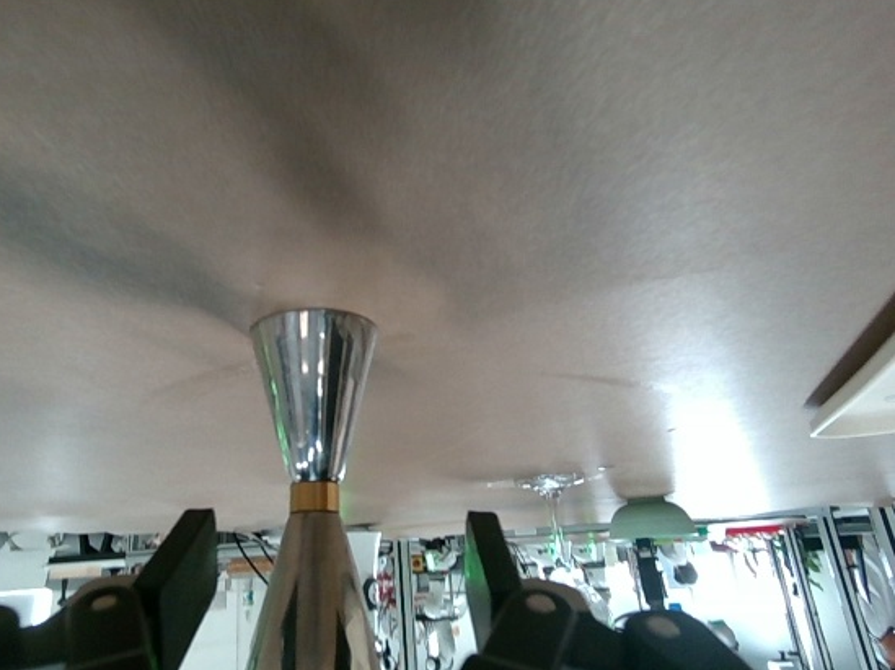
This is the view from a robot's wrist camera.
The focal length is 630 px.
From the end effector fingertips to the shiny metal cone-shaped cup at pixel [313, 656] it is 22 mm.
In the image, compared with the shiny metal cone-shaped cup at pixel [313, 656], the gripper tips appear higher.
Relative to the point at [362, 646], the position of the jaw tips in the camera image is higher.
